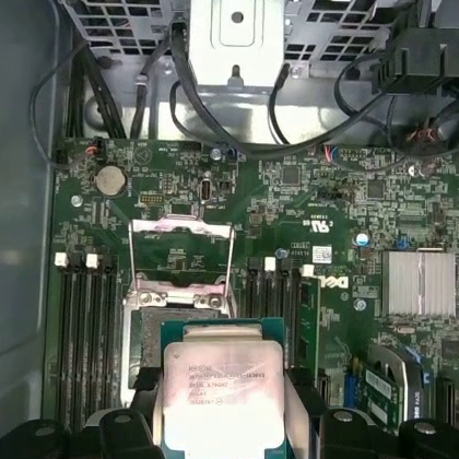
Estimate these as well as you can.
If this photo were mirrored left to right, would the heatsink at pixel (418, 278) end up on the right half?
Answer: no
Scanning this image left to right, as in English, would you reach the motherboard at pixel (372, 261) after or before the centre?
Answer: after
